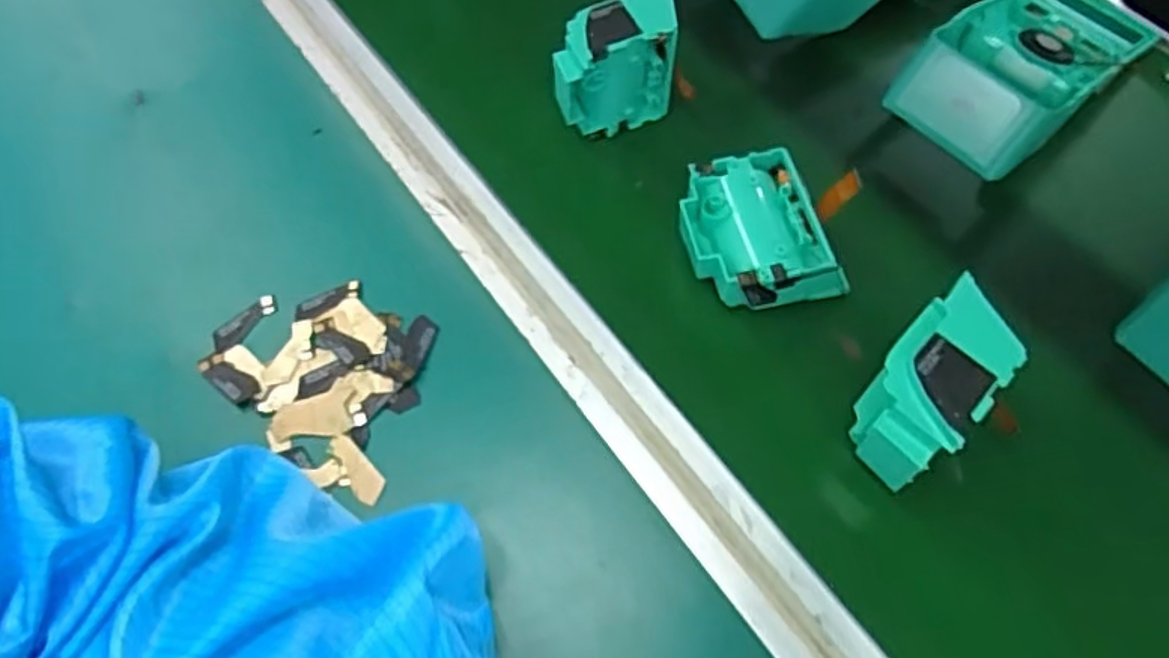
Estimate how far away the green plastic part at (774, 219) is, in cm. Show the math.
Endpoints: (726, 156), (782, 306)
Real span ≈ 8.4 cm
Apparent span = √((782 − 726)² + (306 − 156)²) = 160 px
Focal length ≈ 840 px
Depth = focal length × real span / apparent span = 840 × 8.4 / 160 = 44.1 cm
